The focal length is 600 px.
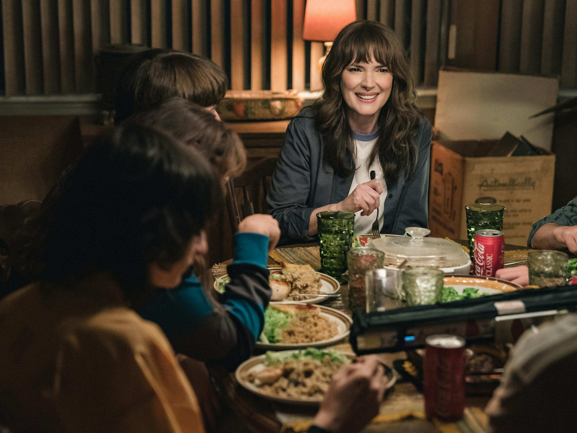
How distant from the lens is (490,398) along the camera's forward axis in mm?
1030

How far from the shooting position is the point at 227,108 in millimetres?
3656

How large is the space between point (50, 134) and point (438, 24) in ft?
8.49

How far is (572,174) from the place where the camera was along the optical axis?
3.80 m

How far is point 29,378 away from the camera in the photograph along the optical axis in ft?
2.63

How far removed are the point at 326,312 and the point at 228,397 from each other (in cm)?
38

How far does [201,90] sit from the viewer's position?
166 centimetres

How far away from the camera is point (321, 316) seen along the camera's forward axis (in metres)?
1.35

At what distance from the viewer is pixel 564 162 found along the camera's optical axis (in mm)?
3828

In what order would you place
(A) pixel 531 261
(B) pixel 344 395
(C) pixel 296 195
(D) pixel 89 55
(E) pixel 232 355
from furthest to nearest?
(D) pixel 89 55
(C) pixel 296 195
(A) pixel 531 261
(E) pixel 232 355
(B) pixel 344 395

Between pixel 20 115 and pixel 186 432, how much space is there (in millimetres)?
3336

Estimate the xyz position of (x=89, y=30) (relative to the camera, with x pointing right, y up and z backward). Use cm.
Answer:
(-123, 115, -372)

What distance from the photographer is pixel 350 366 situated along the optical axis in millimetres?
981

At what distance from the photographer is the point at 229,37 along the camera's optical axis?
3.94m

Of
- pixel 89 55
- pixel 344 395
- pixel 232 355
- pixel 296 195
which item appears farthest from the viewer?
pixel 89 55

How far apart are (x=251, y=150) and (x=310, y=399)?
254cm

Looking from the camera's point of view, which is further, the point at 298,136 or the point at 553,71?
the point at 553,71

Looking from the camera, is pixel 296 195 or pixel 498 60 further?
pixel 498 60

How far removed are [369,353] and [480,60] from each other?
331cm

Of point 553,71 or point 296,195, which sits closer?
point 296,195

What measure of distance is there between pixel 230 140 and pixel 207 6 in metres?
2.90

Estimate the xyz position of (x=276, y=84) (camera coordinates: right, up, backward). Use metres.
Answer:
(-0.08, 0.87, -3.97)

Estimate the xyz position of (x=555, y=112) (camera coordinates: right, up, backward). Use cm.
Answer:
(166, 64, -374)
